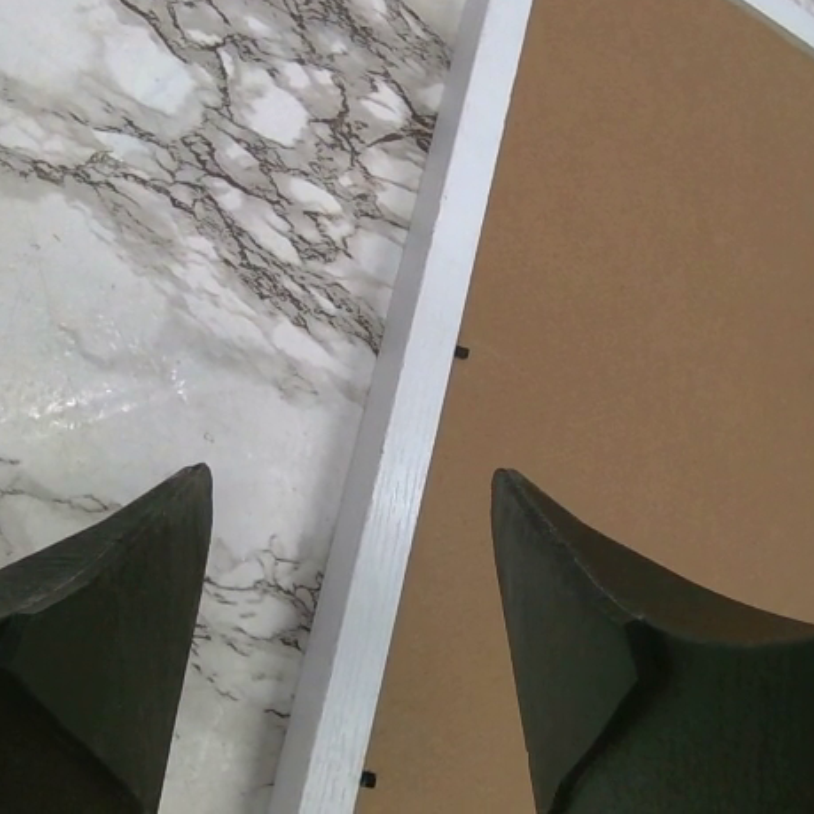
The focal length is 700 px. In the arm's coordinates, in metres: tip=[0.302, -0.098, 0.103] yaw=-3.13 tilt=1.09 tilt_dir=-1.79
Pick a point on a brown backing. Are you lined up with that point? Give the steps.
Brown backing: pixel (704, 321)
Spot straight below the gripper: (253, 495)
Offset right in the image ~ 0.185 m
Offset up in the image ~ 0.075 m
Image right, in the arm's axes = (cos(yaw), sin(yaw)) = (cos(-3.13), sin(-3.13)) = (-1.000, -0.012)
Image up, in the arm's axes = (-sin(yaw), cos(yaw)) = (0.012, -1.000)
Move = offset right * image right + offset up * image up = 0.185 * (-1.000, -0.012) + 0.075 * (0.012, -1.000) = (-0.184, -0.077) m
Goal = tip + move = (0.302, -0.098) + (-0.184, -0.077) = (0.118, -0.175) m
Distance to move = sqrt((-0.184)**2 + (-0.077)**2) = 0.199 m
Lined up (within 0.02 m)? 0.199 >= 0.02, so no
